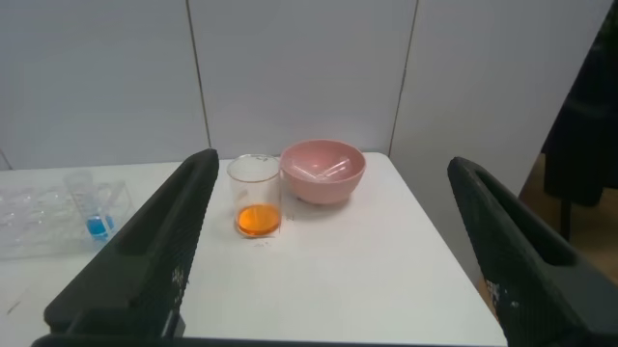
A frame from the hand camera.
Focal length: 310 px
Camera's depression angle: 33°
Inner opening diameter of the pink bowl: 14.1 centimeters
